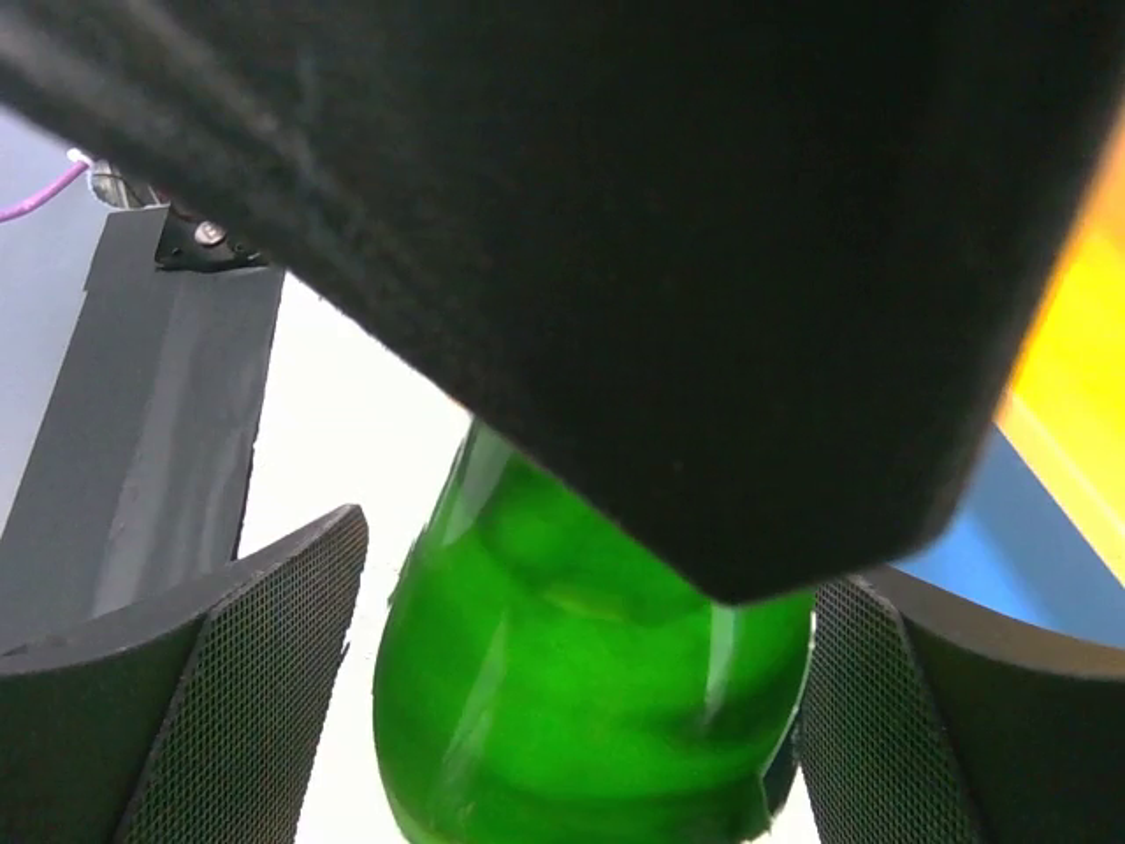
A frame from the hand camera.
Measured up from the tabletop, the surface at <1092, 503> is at 0.13 m.
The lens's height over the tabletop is 0.30 m.
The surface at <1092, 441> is 0.14 m above the tabletop.
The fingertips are 0.16 m off the tabletop.
